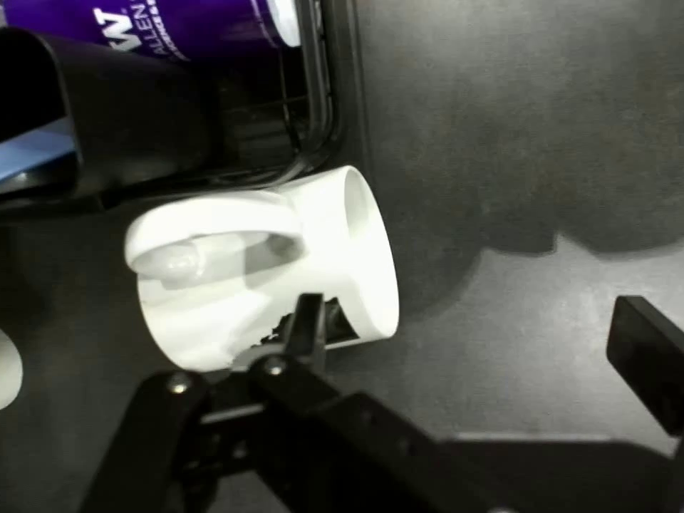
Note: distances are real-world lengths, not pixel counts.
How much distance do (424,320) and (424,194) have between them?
0.237ft

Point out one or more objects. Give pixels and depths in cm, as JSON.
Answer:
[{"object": "black utensil holder", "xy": [137, 107], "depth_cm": 20.2}, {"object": "black dishrack", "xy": [319, 88], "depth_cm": 18.7}, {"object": "white mug", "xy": [335, 250], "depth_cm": 20.7}]

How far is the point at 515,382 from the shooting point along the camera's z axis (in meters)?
0.288

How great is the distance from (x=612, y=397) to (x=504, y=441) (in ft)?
0.721

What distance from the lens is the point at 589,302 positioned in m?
0.274

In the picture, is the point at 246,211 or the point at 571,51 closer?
the point at 246,211

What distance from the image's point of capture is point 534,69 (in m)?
0.272

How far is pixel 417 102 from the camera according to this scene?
0.953 ft

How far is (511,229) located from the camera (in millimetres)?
282

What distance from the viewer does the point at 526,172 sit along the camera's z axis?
27.7 cm

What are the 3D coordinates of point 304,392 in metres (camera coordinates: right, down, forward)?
(-0.007, 0.027, 0.105)

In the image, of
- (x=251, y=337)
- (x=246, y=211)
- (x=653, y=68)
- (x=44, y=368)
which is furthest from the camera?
(x=44, y=368)

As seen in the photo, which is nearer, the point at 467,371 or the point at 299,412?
the point at 299,412

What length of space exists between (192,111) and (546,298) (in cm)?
20.4

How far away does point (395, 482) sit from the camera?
0.249ft

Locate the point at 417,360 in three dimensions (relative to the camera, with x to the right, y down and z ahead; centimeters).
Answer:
(4.4, 6.1, 30.2)

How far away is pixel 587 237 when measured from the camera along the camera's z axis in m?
0.272

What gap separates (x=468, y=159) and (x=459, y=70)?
0.158ft
